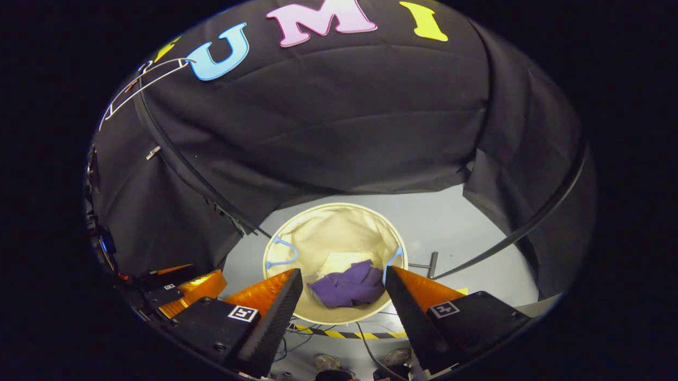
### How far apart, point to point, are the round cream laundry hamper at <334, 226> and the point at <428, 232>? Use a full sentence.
The distance from the round cream laundry hamper at <334, 226> to the point at <428, 232> is 59.1 centimeters.

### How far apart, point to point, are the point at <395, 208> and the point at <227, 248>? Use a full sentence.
The distance from the point at <395, 208> to the point at <227, 248> is 127.6 centimeters.

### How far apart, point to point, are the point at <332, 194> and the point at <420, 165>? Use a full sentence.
The distance from the point at <332, 194> to the point at <420, 165> is 60.0 centimeters.

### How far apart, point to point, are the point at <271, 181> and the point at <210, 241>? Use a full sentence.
The distance from the point at <271, 181> to the point at <210, 241> is 66.6 centimeters.

